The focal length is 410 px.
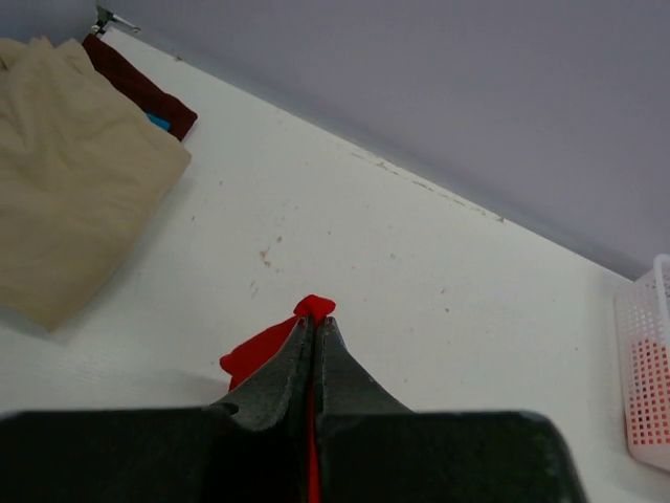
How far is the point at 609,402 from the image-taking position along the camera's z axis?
2.072 feet

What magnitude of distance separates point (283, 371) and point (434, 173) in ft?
2.047

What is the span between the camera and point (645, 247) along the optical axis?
0.722 metres

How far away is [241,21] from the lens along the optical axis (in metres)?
0.524

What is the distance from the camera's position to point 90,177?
1.260 ft

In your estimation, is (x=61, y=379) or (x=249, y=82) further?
(x=249, y=82)

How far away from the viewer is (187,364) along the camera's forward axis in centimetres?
42.5

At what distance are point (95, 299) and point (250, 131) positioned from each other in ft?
0.971

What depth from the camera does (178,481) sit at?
0.030m

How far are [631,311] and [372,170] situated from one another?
0.495 metres

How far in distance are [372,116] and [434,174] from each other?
0.476 ft

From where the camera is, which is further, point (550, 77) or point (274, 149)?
point (274, 149)

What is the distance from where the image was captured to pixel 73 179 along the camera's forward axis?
377 mm

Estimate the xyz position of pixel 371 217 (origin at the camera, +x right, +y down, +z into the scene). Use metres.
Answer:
(0.042, -0.054, 0.593)

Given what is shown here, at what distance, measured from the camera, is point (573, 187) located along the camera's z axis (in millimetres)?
637

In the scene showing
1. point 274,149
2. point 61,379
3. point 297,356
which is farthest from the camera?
point 274,149

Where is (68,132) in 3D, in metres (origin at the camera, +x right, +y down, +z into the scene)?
(-0.254, -0.114, 0.375)

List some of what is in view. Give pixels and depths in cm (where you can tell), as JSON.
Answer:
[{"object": "red t-shirt", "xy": [314, 308]}, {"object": "tan t-shirt", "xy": [73, 178], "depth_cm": 37.7}, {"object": "maroon t-shirt", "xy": [141, 92], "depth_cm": 49.5}]
